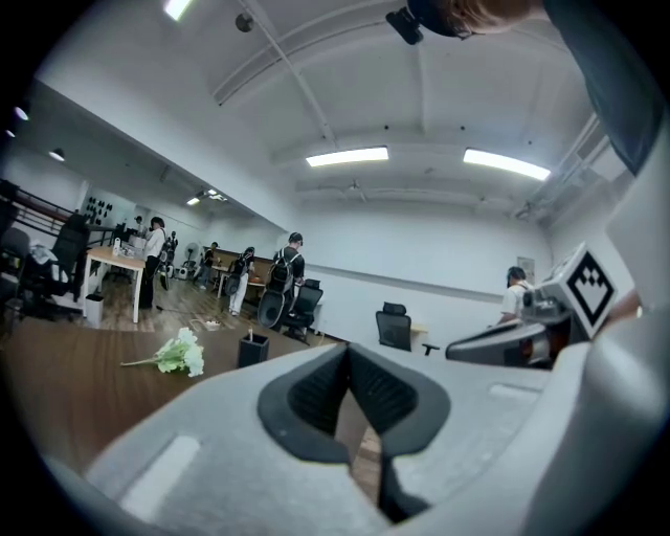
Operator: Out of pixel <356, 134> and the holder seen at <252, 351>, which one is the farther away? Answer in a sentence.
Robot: Pixel <356, 134> lies farther out.
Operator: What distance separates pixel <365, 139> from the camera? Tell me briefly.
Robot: Estimated at 207 cm.
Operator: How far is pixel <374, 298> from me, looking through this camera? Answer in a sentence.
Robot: It's about 306 cm away.
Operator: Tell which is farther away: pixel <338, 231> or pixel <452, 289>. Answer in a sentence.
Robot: Pixel <338, 231> is further.
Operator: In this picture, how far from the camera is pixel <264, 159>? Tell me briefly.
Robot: Around 266 cm.
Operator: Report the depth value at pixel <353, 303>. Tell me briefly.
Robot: Approximately 320 cm.
